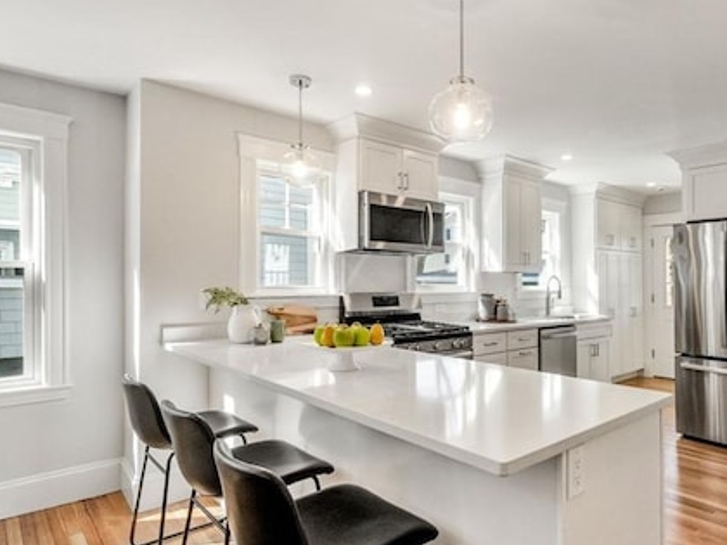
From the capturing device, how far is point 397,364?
2303 mm

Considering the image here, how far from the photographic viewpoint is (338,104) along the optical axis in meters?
3.48

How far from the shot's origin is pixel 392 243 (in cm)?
388

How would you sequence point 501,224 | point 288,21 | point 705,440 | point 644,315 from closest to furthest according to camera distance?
point 288,21
point 705,440
point 501,224
point 644,315

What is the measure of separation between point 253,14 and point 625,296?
5838 millimetres

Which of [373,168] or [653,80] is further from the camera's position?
[373,168]

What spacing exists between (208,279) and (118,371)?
2.74 ft

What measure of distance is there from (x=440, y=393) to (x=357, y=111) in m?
2.50

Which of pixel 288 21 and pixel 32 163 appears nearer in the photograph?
pixel 288 21

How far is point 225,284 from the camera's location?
3492mm

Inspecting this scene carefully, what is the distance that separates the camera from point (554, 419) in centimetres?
131

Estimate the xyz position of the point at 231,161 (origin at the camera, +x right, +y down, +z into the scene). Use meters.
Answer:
(-0.87, -0.75, 3.54)

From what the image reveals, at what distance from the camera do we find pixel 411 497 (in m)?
1.66

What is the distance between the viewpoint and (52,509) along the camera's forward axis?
319 centimetres

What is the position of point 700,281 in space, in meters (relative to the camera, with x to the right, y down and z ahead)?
(2.81, 0.07, 3.87)

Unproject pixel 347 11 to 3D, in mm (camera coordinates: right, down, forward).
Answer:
(-60, -1171, 2298)

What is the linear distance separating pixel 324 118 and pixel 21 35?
1756 mm

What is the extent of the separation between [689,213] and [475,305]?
215 cm

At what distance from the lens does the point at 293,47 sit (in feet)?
8.80

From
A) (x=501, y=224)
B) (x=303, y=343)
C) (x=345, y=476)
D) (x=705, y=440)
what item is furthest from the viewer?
(x=501, y=224)

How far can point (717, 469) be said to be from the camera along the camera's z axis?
3283 millimetres

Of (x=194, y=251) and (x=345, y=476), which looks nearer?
(x=345, y=476)

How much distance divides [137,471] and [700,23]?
152 inches
